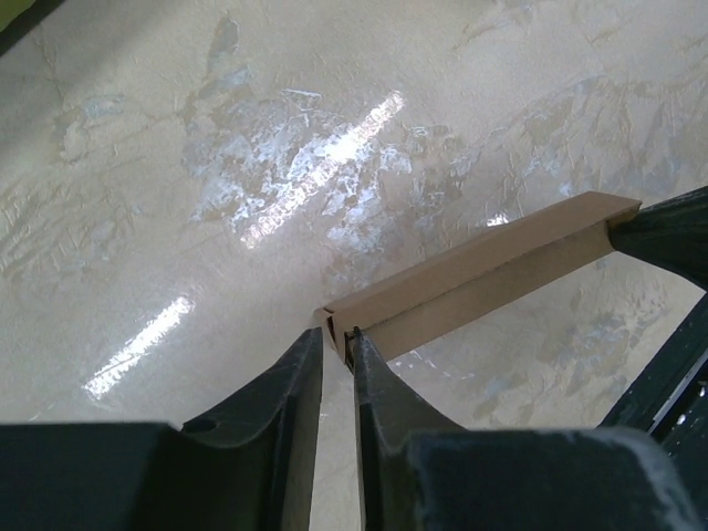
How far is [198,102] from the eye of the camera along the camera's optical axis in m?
0.239

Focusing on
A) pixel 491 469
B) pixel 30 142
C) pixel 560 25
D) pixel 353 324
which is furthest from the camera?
pixel 560 25

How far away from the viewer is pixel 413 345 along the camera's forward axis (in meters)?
0.175

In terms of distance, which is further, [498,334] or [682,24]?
[682,24]

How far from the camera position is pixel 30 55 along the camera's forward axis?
225 mm

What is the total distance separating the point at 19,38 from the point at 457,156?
0.247 m

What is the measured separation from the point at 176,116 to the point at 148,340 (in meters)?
0.124

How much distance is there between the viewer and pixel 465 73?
0.871 ft

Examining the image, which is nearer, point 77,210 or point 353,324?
point 353,324

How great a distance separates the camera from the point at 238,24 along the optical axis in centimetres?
24.3

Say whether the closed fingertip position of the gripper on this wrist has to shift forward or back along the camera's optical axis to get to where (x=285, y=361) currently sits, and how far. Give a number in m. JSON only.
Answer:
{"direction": "back", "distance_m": 0.036}

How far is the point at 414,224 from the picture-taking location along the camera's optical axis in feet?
0.847

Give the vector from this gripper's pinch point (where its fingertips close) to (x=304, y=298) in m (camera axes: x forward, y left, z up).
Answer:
(0.098, 0.024, 0.008)

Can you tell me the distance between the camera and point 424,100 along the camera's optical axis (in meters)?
0.261

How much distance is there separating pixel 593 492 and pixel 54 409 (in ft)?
0.882

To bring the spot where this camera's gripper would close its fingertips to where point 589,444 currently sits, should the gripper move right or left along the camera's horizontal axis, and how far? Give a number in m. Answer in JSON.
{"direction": "right", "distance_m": 0.026}

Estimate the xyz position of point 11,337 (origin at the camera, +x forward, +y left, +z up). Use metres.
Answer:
(0.221, 0.181, -0.036)

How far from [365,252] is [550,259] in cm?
10.6

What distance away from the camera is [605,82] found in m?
0.282

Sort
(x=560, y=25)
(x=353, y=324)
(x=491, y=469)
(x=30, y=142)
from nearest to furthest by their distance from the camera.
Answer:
(x=491, y=469)
(x=353, y=324)
(x=30, y=142)
(x=560, y=25)

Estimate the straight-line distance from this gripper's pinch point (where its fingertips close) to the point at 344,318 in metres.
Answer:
0.014

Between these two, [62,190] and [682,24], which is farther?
[682,24]

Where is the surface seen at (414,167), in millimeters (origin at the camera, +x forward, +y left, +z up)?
(259, -32, 61)

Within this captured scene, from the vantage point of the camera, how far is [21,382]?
0.727 ft

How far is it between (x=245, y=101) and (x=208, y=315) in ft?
0.401

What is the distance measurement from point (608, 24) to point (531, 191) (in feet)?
0.418

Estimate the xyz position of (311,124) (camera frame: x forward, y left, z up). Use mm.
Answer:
(249, 29, 84)
